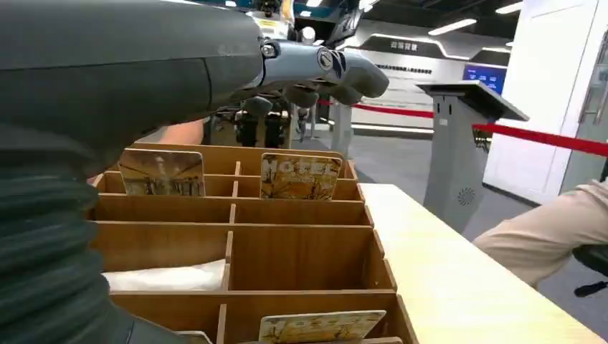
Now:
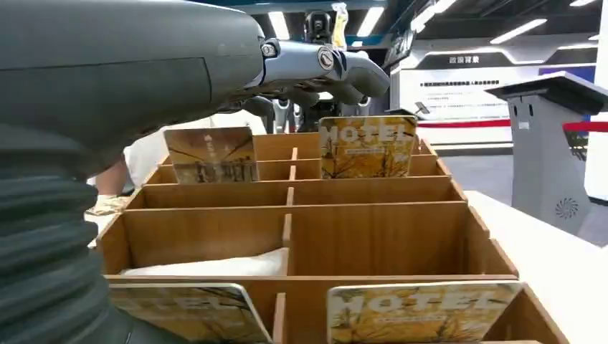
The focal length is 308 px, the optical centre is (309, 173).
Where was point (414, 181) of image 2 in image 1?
[335, 205]
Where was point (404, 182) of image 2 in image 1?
[328, 206]
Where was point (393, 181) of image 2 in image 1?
[319, 204]
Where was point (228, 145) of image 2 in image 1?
[178, 166]
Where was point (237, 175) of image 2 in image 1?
[185, 190]
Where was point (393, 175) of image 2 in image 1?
[320, 198]
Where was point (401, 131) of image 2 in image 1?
[329, 168]
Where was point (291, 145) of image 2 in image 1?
[234, 159]
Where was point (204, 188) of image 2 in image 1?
[154, 201]
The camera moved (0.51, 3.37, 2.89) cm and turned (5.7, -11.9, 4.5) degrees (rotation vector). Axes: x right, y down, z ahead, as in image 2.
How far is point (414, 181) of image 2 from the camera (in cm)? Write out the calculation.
Same point in image 1: (335, 205)
Lens distortion: small
Corrected for the turn = (335, 205) rotated by (-5.7, 11.9, -4.5) degrees = (406, 234)
Disparity in y = 234 - 181 = 53 px
Pixels from centre = 234 - 173 = 61 px
Depth = (focal length × move down - pixels from centre × move ahead) / disparity = (308 × 3.37 - 61 × 2.89) / 53 = (1037.96 - 176.29) / 53 = 861.67 / 53 = 16.3 cm
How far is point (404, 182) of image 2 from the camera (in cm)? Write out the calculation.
Same point in image 1: (328, 206)
Lens distortion: small
Corrected for the turn = (328, 206) rotated by (-5.7, 11.9, -4.5) degrees = (399, 235)
Disparity in y = 235 - 182 = 53 px
Pixels from centre = 235 - 173 = 62 px
Depth = (focal length × move down - pixels from centre × move ahead) / disparity = (308 × 3.37 - 62 × 2.89) / 53 = (1037.96 - 179.18) / 53 = 858.78 / 53 = 16.2 cm
